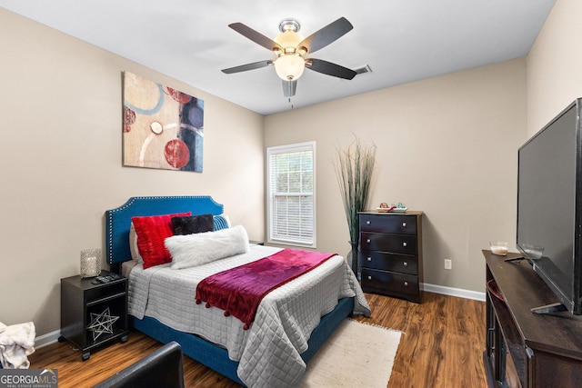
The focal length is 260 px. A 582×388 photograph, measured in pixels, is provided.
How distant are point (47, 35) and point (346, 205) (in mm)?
3655

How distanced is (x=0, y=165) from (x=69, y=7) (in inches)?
51.2

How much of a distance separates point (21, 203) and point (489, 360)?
364 centimetres

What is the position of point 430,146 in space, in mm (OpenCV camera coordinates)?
(1745, -591, 3277)

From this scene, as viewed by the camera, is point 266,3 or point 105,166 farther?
point 105,166

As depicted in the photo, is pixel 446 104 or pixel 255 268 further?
pixel 446 104

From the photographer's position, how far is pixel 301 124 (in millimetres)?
4293

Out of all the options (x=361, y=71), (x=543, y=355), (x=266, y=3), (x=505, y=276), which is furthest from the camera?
(x=361, y=71)

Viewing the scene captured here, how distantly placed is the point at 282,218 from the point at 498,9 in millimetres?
3620

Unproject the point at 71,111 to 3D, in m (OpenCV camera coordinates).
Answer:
(-1.95, -0.74, 2.33)

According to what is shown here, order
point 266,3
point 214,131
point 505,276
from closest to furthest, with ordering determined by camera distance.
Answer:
point 505,276 < point 266,3 < point 214,131

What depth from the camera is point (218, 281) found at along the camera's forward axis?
6.31ft

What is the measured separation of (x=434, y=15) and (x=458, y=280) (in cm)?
280

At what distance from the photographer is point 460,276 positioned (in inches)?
123

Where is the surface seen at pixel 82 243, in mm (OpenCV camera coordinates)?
(-1917, 459, 2408)

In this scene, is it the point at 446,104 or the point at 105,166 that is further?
the point at 446,104

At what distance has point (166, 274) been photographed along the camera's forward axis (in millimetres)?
2180

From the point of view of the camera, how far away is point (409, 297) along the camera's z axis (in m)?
3.02

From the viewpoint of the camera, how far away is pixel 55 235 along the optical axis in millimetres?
2242

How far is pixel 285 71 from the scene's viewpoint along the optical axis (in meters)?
1.92

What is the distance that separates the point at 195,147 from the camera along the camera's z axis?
11.2 ft

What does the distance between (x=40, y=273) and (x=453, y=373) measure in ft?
10.7

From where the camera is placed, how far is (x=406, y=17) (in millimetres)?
2117
